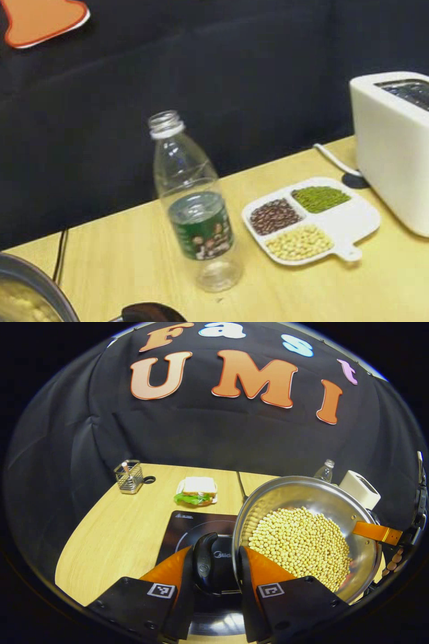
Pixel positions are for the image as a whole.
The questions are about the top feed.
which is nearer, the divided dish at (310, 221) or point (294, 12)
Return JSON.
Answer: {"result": "divided dish at (310, 221)"}
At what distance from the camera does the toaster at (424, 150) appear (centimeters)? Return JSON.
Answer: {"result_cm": 30.5}
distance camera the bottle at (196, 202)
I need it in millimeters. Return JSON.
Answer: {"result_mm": 311}
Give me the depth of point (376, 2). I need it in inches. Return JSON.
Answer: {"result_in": 23.3}
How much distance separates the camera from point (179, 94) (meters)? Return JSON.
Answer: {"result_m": 0.594}
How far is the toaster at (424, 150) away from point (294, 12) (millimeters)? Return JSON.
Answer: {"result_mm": 407}
